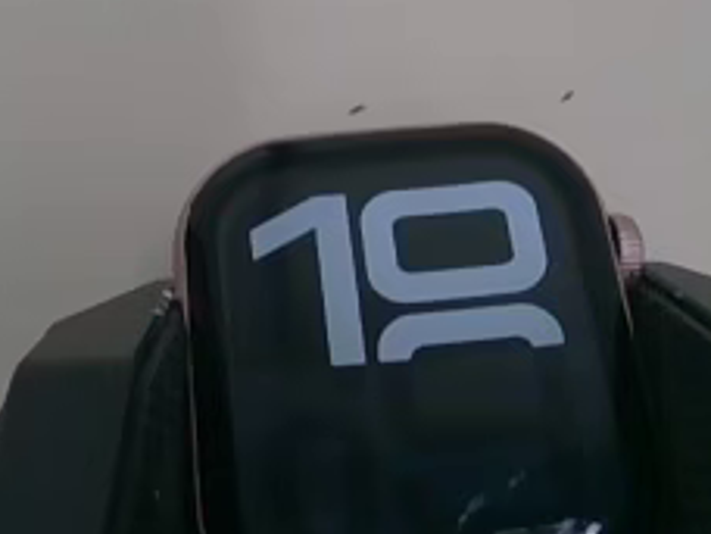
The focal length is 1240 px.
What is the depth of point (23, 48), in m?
0.123
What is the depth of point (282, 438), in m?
0.089
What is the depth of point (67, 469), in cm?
7.0
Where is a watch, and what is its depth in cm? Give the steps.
Position in the image: (403, 307)
Edges: (190, 390), (632, 365)
Apparent size = sqrt((632 - 190)**2 + (390 - 365)**2) = 443 px
Real size ~ 3.3 cm
Depth = focal length * real size / apparent size = 1240 * 3.3 / 443 = 9.2 cm
